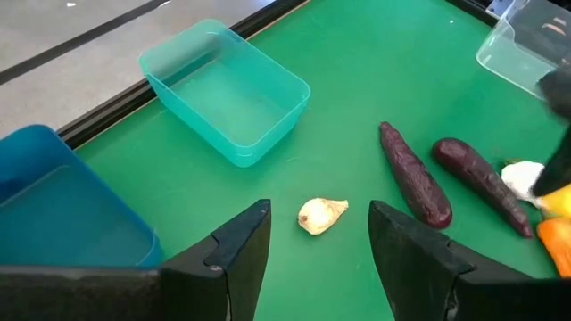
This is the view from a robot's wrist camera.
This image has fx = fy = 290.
### If the robot picked up the blue bin near 70,226, would it need to carry it left or right to reach the translucent teal bin near 228,90?
1) right 2) left
1

### Should the translucent teal bin near 228,90 go down or up in the frame in order to reach the blue bin near 70,226?
1) up 2) down
2

### Looking at this image, is the garlic bulb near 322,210 narrow enough for a gripper whose fingers open to 3 centimeters?
1) Yes 2) No
2

